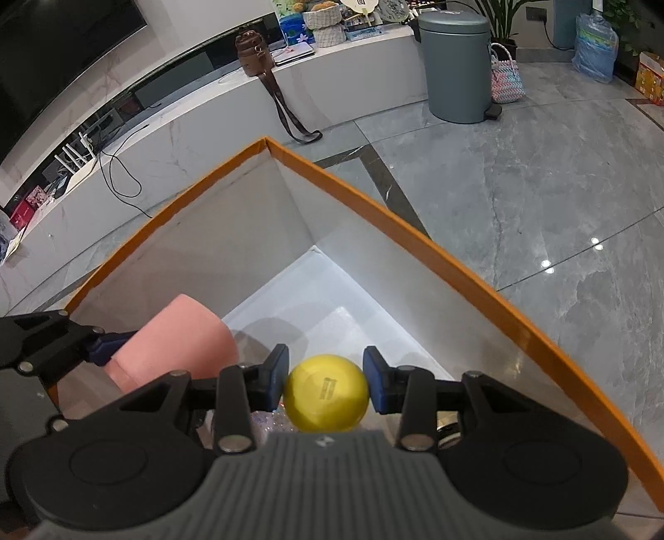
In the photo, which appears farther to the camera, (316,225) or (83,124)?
(83,124)

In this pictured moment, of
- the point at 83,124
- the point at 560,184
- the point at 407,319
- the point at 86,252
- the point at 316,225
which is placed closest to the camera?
the point at 407,319

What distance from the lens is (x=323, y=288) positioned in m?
0.248

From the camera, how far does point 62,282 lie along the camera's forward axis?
3.753 feet

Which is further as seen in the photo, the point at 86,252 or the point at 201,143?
the point at 86,252

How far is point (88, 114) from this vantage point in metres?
0.916

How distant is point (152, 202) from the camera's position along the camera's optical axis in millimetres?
1131

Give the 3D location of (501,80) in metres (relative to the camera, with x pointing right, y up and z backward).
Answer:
(0.659, 0.752, -0.868)

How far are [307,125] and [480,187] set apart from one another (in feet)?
2.162

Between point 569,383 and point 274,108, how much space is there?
112.9cm

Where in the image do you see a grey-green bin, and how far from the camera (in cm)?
[455,62], 74.2 cm

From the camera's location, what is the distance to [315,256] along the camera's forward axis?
26.4 cm

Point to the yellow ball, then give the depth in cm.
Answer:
(326, 393), 9.9 cm

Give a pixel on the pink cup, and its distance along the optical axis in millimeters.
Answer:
[174,345], 155 millimeters

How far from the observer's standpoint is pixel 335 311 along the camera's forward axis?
0.775ft

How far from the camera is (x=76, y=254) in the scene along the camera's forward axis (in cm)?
118.6

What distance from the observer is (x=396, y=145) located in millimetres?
942

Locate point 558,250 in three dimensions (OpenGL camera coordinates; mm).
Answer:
(572, 70, -615)

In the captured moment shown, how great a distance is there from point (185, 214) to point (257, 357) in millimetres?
120

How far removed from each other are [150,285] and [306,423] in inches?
5.83
